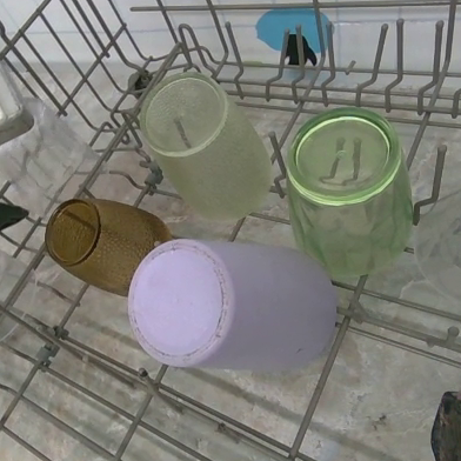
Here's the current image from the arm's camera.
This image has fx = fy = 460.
<question>If we want the lilac cup located at column 231, row 306 and the green cup located at column 348, row 186 less likely to touch, which way should the green cup located at column 348, row 186 be nudged sideways in the picture, right or left?
1. right
2. left</question>
<answer>1.</answer>
<question>Suppose each object is pasted where the other one was. Is the frosted pale cup located at column 205, row 145 now to the left or right of the amber cup located at column 101, row 242?
1. left
2. right</question>
<answer>1.</answer>
<question>Would moving the green cup located at column 348, row 186 a bit to the right, as the camera sees it, bring it sideways closer to the lilac cup located at column 231, row 306?
1. no
2. yes</question>
<answer>1.</answer>
<question>In pixel coordinates with the origin at the top-left and y increasing downward, which has the larger y value: the lilac cup located at column 231, row 306 or the green cup located at column 348, row 186?
1. the lilac cup
2. the green cup</question>
<answer>1.</answer>
<question>Suppose the amber cup located at column 101, row 242 stays put and the gripper edges right from the camera's view. Does the gap between them shrink?
1. no
2. yes</question>
<answer>1.</answer>
